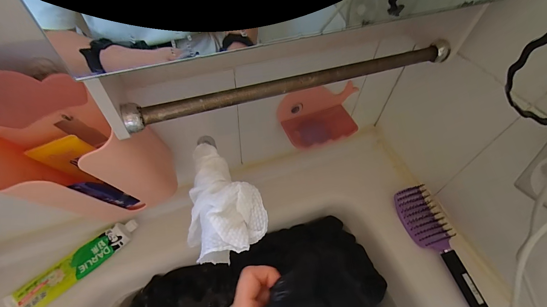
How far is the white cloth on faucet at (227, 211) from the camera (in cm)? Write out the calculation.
Endpoints: (207, 143), (203, 263)
Real span: about 12.0 cm
Span in pixels = sqrt((207 - 203)^2 + (263 - 143)^2) = 120 px
Focal length: about 270 px
Distance from the camera = focal length * real span / span in pixels = 270 * 12.0 / 120 = 27.0 cm
